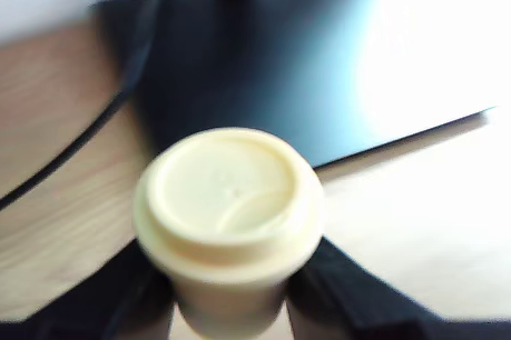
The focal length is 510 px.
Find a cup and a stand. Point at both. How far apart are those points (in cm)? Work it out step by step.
Cup: pixel (228, 217), depth ≈ 8.6 cm
Stand: pixel (283, 48), depth ≈ 29.2 cm
Difference across the image ≈ 6.9 cm
Depth difference = 29.2 - 8.6 = 20.6 cm
Distance = sqrt(difference across the image^2 + depth difference^2) = sqrt(6.9^2 + 20.6^2) = 21.7 cm
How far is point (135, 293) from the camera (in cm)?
9.0
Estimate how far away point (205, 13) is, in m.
0.32
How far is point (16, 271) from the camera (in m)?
0.20
